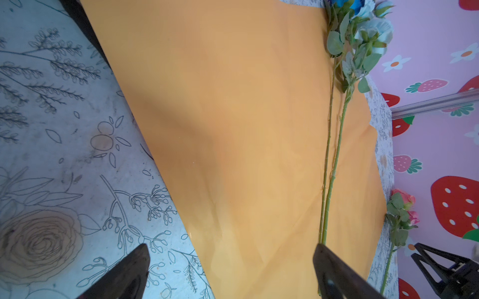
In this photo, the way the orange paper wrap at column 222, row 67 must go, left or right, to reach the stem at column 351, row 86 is right.
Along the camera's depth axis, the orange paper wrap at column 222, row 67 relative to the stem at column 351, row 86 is closer.
